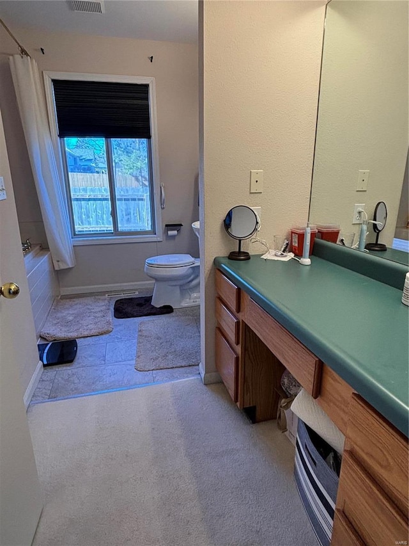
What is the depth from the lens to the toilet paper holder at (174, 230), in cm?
355.1
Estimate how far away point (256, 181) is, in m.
1.660
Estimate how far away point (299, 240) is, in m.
1.683
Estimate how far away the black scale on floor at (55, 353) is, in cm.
232.0
